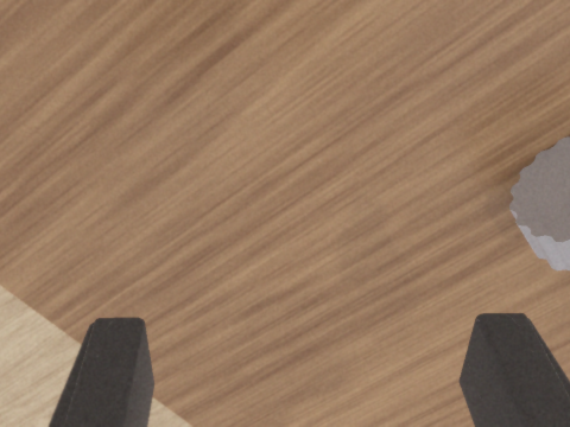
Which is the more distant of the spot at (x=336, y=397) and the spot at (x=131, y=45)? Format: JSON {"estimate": "spot at (x=336, y=397)"}
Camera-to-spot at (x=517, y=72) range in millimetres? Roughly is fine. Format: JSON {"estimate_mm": 192}
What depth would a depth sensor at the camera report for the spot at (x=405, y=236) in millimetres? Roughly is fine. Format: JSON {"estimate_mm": 223}
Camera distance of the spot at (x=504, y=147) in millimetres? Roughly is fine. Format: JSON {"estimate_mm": 207}
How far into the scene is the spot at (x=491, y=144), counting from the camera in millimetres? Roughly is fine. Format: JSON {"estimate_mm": 205}
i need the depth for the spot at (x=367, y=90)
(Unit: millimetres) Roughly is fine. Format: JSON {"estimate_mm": 190}
